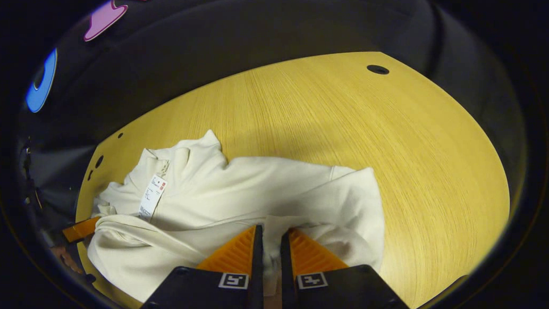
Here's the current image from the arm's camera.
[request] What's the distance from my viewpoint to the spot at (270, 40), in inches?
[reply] 12.6 in
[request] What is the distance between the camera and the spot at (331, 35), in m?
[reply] 0.326 m
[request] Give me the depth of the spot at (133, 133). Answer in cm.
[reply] 35.5 cm
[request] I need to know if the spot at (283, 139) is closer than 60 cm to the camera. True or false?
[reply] true
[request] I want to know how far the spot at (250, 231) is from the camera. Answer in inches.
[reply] 5.1 in
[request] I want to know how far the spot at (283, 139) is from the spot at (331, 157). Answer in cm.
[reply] 7.2 cm
